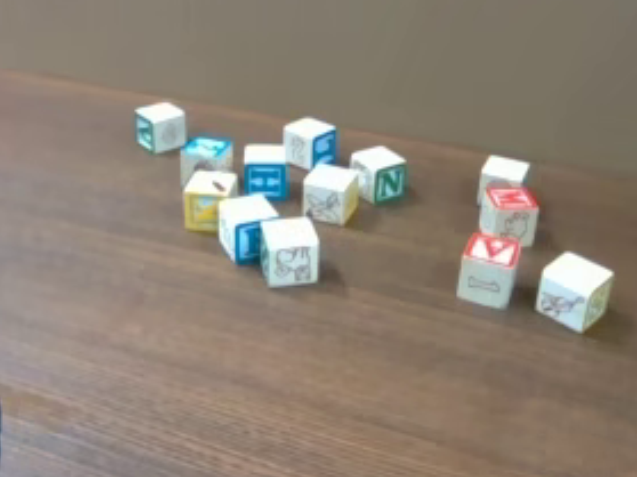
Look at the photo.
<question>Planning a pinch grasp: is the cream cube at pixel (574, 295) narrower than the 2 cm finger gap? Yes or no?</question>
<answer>no</answer>
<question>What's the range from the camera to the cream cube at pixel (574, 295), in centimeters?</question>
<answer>Roughly 41.5 cm.</answer>
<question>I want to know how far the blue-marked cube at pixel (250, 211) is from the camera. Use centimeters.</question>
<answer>Maybe 46.5 cm.</answer>
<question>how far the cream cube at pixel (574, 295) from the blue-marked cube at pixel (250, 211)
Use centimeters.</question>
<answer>Straight line: 20.0 cm.</answer>
